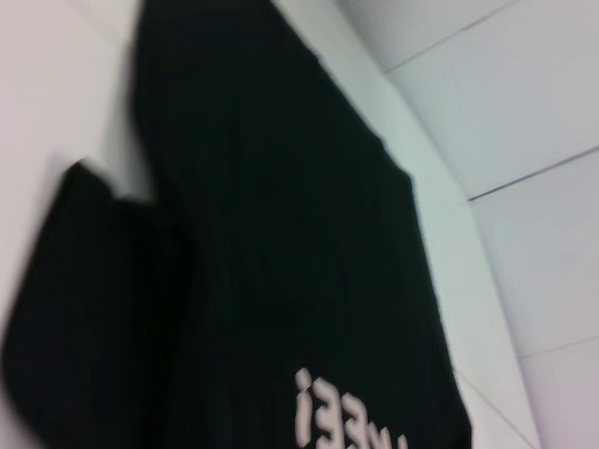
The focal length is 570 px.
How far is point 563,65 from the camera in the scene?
3.384ft

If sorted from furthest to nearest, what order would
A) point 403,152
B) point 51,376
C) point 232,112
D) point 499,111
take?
point 499,111 > point 403,152 > point 232,112 > point 51,376

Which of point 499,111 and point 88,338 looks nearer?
point 88,338

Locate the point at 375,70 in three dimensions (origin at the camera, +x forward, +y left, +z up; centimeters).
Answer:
(98.4, -14.2, 27.1)

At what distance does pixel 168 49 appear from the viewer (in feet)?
1.337

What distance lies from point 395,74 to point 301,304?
0.734m

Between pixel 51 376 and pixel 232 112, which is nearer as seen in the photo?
pixel 51 376

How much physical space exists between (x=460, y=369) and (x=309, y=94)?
38.8 cm

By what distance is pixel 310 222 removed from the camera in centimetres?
49.8

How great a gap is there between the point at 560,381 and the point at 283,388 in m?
0.813

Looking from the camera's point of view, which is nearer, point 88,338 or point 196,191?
point 88,338

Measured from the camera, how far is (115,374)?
10.01 inches

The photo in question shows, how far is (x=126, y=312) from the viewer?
274 mm

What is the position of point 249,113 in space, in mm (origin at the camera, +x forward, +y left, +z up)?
(477, 36, 96)

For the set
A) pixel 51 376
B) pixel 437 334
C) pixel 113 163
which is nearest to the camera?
pixel 51 376

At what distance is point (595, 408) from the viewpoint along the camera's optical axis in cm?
94.3

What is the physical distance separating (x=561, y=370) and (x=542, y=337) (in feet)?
0.232

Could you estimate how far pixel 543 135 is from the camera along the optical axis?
114.6 centimetres

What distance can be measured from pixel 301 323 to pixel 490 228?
3.010 ft

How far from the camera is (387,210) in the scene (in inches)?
27.66

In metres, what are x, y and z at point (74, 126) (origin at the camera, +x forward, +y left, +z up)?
(0.299, 0.114, 0.053)

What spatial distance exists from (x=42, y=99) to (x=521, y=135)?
3.431 ft

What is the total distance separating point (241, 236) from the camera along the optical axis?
387mm
